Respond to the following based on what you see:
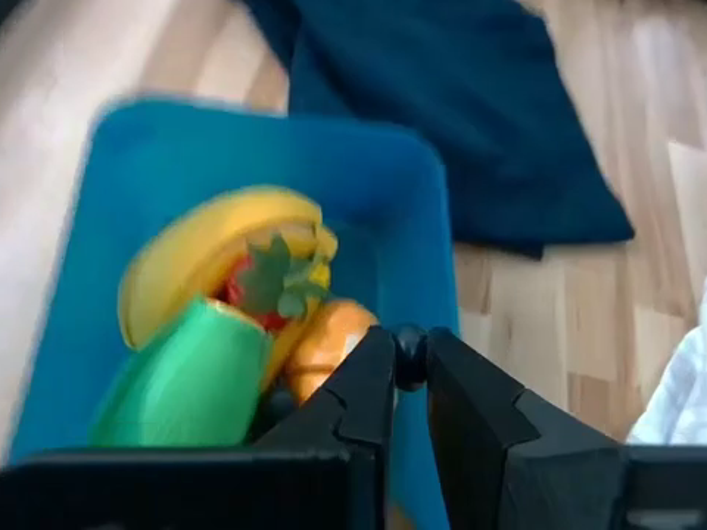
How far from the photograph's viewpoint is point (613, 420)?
23.2cm

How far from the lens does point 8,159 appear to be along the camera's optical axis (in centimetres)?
22.6

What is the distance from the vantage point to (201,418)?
15.4 cm

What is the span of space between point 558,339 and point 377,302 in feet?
0.327

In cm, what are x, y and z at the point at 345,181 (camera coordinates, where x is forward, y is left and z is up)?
(21.7, 0.3, 3.8)

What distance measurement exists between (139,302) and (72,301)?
1.44 inches

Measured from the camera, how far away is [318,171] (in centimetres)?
21.1

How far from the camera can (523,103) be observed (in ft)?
1.029

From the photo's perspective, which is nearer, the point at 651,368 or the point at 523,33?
the point at 651,368

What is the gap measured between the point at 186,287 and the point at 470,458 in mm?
143

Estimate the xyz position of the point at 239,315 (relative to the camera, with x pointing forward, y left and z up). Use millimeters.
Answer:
(171, 40, -18)

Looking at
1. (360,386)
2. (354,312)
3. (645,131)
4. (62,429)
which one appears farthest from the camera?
(645,131)

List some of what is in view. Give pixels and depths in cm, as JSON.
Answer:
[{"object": "yellow banana", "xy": [201, 252], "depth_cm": 19.1}]

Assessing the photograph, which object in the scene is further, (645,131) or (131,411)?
(645,131)

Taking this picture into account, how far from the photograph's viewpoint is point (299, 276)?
7.54 inches

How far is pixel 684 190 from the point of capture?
12.58 inches

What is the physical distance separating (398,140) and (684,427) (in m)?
0.182

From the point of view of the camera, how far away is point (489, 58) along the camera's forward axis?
12.87 inches
